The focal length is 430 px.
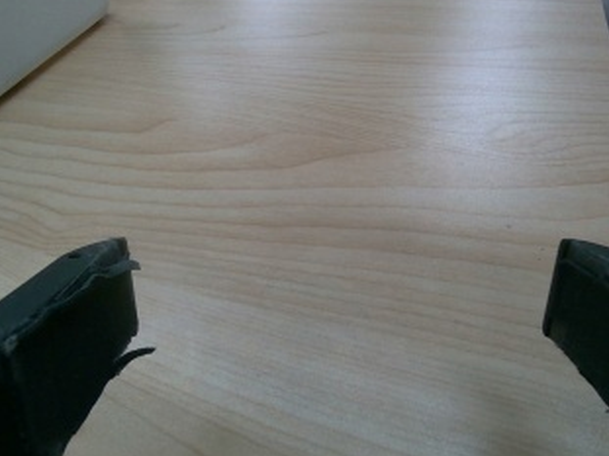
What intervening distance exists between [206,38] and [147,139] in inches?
3.86

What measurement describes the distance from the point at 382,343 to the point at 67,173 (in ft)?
0.500

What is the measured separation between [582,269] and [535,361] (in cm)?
4.7

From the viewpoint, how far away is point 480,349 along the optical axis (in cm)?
11.6

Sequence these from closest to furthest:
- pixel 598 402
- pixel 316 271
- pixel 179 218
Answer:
pixel 598 402 → pixel 316 271 → pixel 179 218

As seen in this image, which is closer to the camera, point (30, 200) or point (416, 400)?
point (416, 400)

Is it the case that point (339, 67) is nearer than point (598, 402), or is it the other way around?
point (598, 402)

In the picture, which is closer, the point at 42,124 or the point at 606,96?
the point at 606,96

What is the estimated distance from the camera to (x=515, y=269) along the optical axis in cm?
13.2

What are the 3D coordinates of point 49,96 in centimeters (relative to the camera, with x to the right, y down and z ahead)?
(-13.9, -7.1, 23.1)

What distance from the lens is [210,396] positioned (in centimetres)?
11.5

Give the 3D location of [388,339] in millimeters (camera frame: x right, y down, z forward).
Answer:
(24, 32, 121)

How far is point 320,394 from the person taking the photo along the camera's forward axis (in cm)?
11.3

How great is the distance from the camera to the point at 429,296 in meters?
0.129

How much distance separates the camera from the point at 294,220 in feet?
0.506

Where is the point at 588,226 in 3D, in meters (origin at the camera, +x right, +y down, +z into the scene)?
(0.094, -0.001, 0.140)

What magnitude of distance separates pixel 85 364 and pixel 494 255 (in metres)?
0.118

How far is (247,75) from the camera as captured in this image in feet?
0.735

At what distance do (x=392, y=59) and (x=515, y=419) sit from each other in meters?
0.177

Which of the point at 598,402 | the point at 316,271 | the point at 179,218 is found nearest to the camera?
the point at 598,402

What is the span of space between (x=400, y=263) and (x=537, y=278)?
0.041 meters

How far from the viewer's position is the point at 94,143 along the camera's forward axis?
0.648 ft

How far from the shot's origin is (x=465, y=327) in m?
0.121
